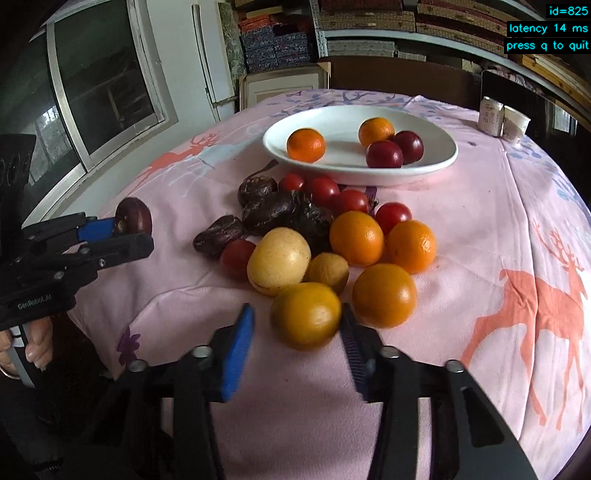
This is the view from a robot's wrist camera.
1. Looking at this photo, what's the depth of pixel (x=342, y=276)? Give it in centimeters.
13.0 cm.
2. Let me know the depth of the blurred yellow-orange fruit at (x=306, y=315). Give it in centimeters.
The camera is 10.4 cm from the blurred yellow-orange fruit at (x=306, y=315).
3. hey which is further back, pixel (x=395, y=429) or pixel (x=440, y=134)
That's pixel (x=440, y=134).
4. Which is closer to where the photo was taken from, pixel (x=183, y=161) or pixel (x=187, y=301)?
Pixel (x=187, y=301), I think.
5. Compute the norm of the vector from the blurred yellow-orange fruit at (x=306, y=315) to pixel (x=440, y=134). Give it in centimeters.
Roughly 30.9 cm in a straight line.
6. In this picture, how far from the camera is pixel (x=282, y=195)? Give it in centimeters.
It's about 19.2 cm away.
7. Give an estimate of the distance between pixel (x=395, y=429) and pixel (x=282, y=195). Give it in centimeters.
Somewhere around 18.2 cm.
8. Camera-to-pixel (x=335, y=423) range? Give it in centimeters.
Somewhere near 8.5 cm.
